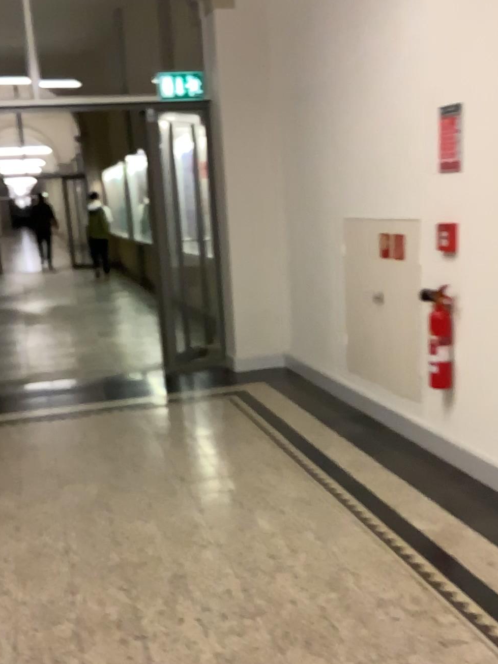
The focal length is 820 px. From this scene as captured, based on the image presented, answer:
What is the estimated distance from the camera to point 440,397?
13.6 ft

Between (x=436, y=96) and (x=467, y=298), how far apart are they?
38.7 inches

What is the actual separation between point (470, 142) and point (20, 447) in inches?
120

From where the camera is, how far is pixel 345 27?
4904 mm

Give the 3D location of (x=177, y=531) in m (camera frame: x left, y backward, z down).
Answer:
(0.31, -3.52, 0.87)

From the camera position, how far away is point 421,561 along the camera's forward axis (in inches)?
121

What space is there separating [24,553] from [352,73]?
128 inches

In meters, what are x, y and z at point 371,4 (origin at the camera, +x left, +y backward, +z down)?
(-0.66, -4.53, -1.77)

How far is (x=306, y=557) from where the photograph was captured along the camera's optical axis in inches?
125

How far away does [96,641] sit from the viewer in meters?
2.65

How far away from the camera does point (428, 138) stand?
4128 millimetres

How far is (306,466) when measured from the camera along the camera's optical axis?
14.1 feet

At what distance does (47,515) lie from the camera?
3.76 meters

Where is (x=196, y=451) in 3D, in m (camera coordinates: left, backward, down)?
(0.30, -4.69, 0.69)

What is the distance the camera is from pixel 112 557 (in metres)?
3.28
